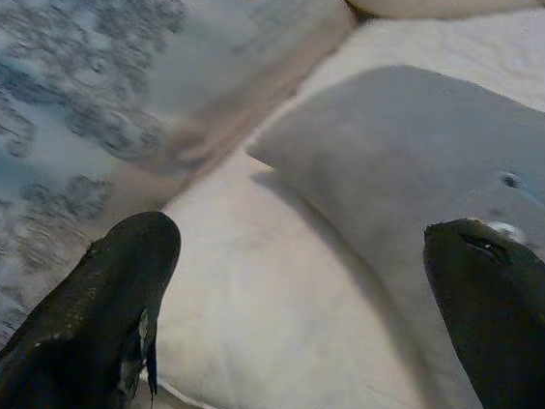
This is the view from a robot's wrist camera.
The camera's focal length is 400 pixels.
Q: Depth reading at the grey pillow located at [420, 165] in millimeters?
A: around 315 millimeters
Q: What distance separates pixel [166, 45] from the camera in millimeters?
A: around 612 millimeters
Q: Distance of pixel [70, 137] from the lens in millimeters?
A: around 487 millimeters
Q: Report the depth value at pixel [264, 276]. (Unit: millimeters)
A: around 436 millimeters
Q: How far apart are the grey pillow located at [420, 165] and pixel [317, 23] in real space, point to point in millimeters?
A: around 783 millimeters
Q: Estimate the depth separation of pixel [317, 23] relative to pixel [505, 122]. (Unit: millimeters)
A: around 634 millimeters
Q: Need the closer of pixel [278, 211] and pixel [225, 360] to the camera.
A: pixel [225, 360]
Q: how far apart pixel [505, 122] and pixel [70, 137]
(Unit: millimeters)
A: around 475 millimeters
